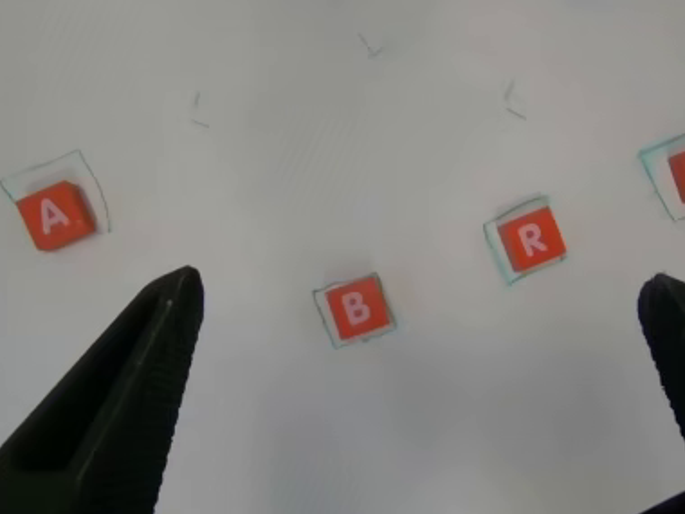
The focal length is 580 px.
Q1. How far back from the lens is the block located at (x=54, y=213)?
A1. 32 cm

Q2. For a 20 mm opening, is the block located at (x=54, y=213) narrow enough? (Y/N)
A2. N

